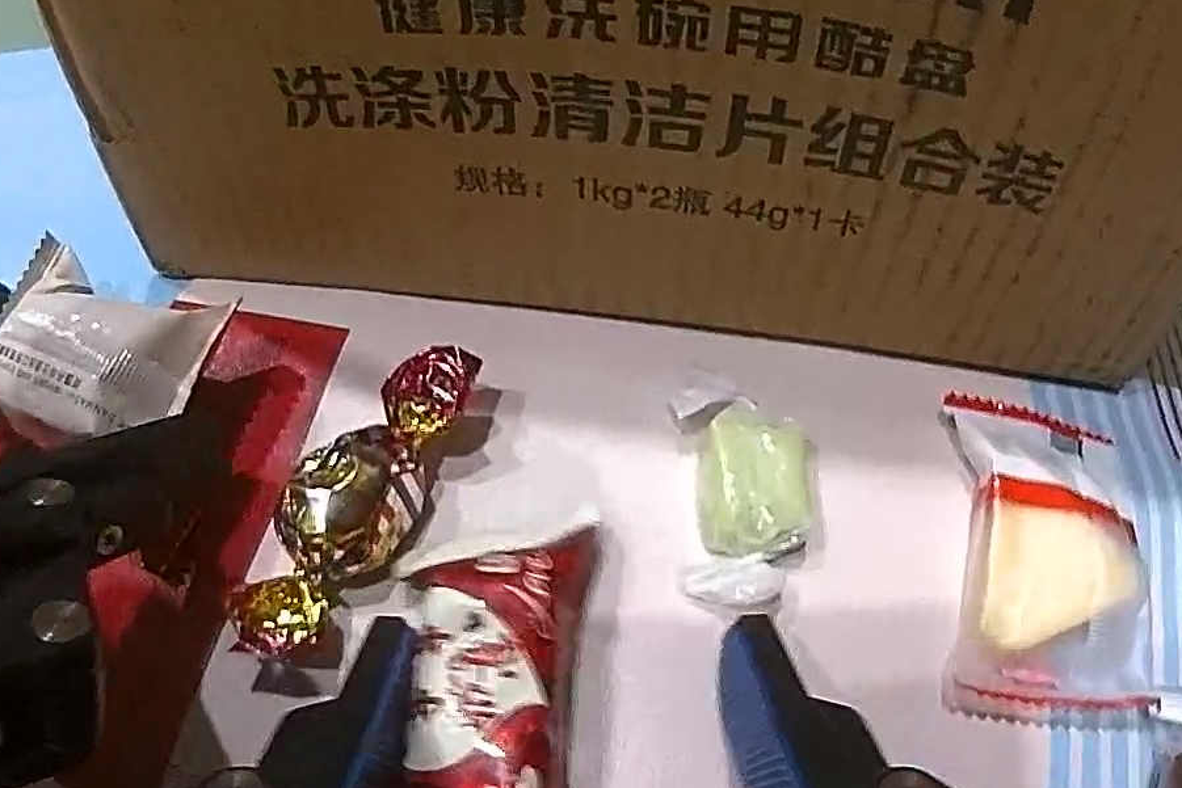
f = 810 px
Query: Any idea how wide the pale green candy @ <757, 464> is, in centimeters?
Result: 1.9 cm
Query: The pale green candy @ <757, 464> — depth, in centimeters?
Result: 13.2 cm
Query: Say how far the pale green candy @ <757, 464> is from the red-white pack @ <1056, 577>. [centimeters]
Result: 5.7 cm
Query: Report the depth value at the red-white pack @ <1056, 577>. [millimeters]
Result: 118 mm
